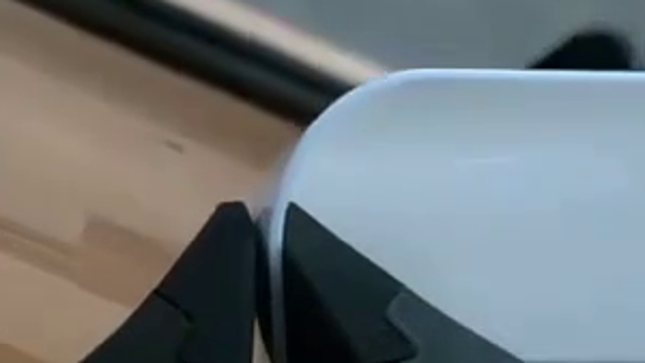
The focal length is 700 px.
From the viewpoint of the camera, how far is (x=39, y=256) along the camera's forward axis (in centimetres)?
24.8

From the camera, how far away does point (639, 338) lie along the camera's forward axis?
0.158 metres

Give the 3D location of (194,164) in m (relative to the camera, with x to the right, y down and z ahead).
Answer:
(-0.052, -0.007, 0.281)

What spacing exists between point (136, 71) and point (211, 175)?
55 mm

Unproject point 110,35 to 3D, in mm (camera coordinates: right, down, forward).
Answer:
(-90, -62, 285)

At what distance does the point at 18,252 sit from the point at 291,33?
0.152 metres

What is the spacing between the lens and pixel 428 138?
14.0 centimetres

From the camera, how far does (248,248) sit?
0.287 feet

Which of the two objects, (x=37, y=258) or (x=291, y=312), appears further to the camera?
(x=37, y=258)

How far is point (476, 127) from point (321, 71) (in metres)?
0.166

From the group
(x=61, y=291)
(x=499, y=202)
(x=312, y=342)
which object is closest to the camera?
(x=312, y=342)

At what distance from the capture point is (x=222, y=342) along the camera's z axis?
64 mm

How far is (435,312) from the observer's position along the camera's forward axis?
0.075 meters

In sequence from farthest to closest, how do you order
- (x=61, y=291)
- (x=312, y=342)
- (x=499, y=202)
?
(x=61, y=291)
(x=499, y=202)
(x=312, y=342)

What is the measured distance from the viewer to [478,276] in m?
0.147

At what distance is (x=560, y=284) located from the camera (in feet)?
0.506

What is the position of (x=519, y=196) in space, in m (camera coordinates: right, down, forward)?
(0.038, 0.003, 0.150)

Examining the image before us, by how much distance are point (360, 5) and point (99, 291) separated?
1222mm

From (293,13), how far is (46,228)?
1.126 meters

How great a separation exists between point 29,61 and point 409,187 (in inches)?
7.66

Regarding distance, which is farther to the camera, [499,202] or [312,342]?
[499,202]

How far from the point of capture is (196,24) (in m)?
0.291
